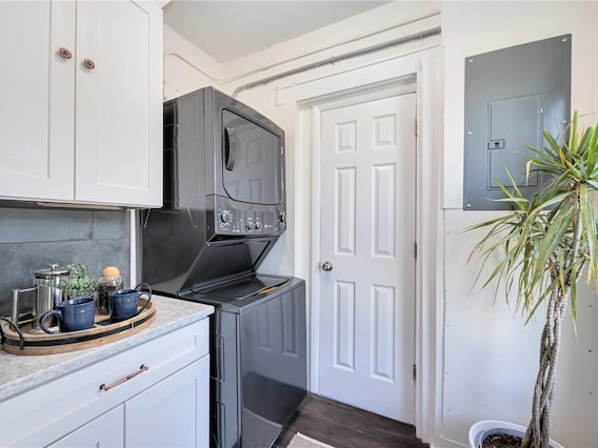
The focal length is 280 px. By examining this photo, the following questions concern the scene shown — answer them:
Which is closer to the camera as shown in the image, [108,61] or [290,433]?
[108,61]

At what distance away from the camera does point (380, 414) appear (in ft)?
6.34

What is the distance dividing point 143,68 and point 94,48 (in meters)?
0.23

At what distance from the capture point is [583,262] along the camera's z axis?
3.37 ft

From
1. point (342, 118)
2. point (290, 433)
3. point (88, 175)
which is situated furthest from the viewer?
point (342, 118)

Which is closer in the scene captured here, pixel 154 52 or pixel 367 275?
pixel 154 52

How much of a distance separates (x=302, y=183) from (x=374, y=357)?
4.50 feet

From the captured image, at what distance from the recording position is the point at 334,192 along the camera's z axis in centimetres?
211

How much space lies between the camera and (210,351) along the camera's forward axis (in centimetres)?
136

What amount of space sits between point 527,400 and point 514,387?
0.07 m

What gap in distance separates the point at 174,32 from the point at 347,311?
2430 mm

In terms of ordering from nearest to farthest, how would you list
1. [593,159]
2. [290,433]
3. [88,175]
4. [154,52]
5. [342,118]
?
[593,159] < [88,175] < [154,52] < [290,433] < [342,118]

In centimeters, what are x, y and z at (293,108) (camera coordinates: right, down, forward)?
(-5, -89, 215)

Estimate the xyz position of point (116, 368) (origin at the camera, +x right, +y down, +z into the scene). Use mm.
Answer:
(-631, 500, 953)

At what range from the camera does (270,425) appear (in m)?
1.56

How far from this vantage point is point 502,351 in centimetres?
143

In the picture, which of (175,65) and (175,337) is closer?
(175,337)

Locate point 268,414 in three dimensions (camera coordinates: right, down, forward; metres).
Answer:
(-0.17, 1.07, 1.56)

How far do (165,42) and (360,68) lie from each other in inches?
54.9

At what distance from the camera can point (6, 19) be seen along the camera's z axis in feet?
3.09

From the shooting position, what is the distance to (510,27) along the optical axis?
1433 mm

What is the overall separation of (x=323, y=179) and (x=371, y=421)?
172 centimetres

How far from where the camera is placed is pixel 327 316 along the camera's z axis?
2131 mm
